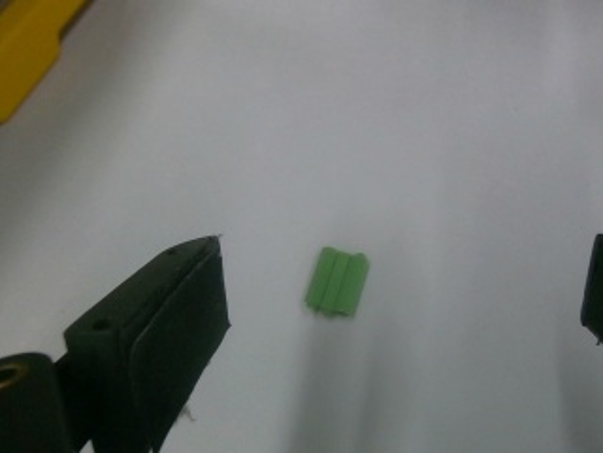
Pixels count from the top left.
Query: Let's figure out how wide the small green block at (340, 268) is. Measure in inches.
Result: 0.8 inches
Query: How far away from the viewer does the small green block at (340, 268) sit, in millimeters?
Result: 160 millimeters
